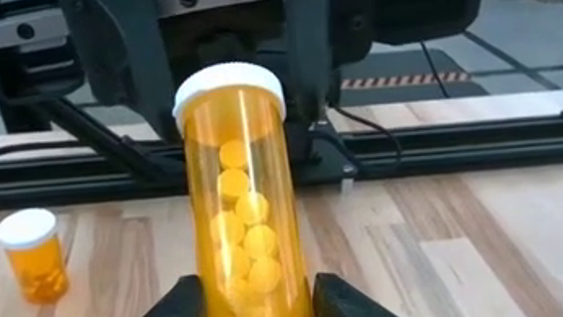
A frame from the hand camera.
Prompt: From the camera's point of view, which is nearer: the spot at pixel (264,228) or the spot at pixel (74,85)?
Response: spot at pixel (264,228)

Prompt: The spot at pixel (213,195) and the spot at pixel (475,217): which of them is farther from the lens?
Response: spot at pixel (475,217)

Prompt: The spot at pixel (305,156) closer than the spot at pixel (493,72)? Return a boolean.
Response: true

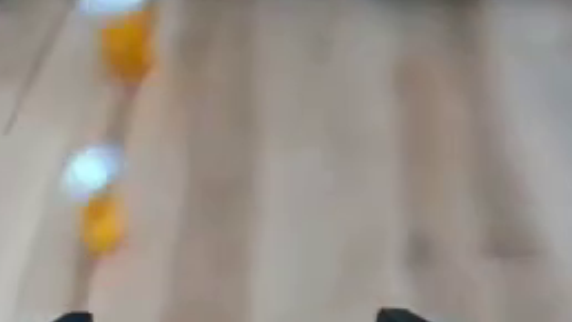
Prompt: The spot at pixel (557,207) closer than the spot at pixel (178,36)? Return a boolean.
Response: true

